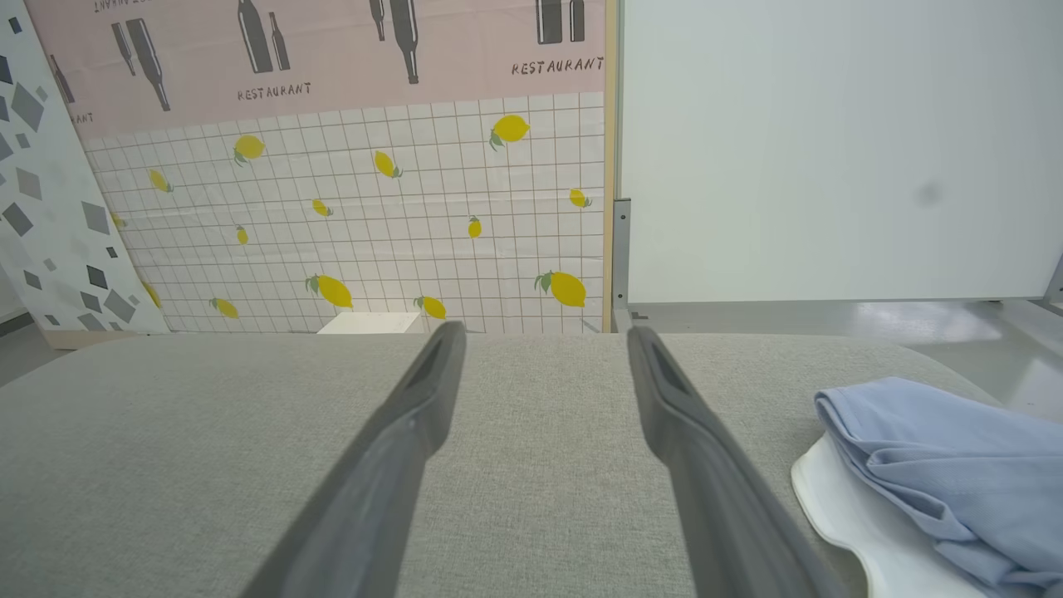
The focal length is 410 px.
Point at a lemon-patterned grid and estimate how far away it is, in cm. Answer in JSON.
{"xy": [345, 223], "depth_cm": 94.6}
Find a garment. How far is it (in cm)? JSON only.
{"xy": [957, 458], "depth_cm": 20.8}
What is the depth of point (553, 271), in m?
0.933
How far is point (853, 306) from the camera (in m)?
1.077
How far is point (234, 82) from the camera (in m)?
0.832
